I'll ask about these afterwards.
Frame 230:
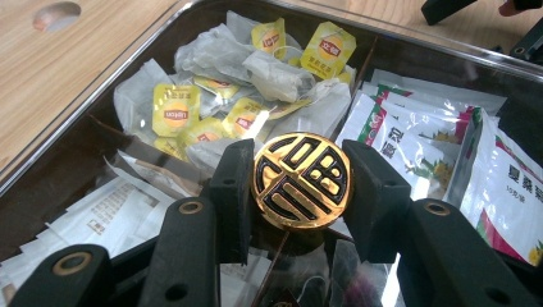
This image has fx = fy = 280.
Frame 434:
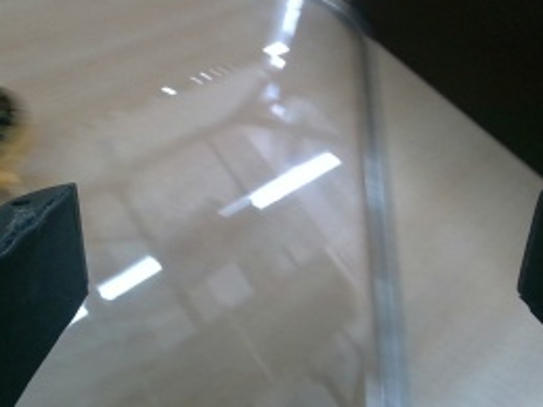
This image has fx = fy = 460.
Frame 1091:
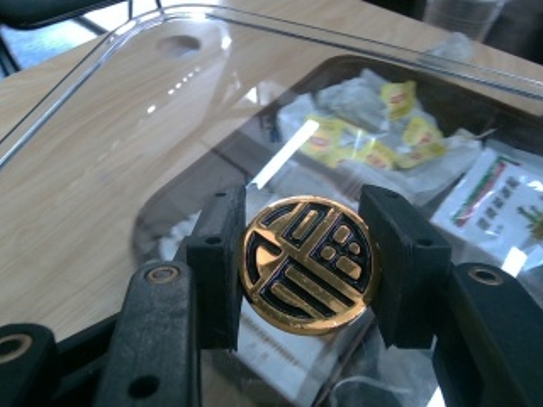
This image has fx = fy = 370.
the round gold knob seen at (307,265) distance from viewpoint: 8.9 centimetres
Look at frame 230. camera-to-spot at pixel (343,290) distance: 11.1 centimetres
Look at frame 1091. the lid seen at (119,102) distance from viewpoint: 34.8 centimetres
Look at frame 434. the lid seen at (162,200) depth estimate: 15.1 centimetres
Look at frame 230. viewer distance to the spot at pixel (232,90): 18.3 centimetres
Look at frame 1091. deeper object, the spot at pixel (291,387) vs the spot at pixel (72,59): the spot at pixel (72,59)
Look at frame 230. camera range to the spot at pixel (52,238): 14.8 centimetres
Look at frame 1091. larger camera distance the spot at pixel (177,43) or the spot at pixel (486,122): the spot at pixel (177,43)
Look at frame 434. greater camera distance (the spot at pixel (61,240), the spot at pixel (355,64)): the spot at pixel (355,64)
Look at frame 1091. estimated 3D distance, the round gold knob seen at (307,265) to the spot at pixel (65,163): 27.8 centimetres
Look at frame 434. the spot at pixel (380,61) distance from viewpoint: 19.1 centimetres
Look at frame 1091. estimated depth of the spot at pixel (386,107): 29.1 centimetres
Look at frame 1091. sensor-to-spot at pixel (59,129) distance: 32.2 centimetres
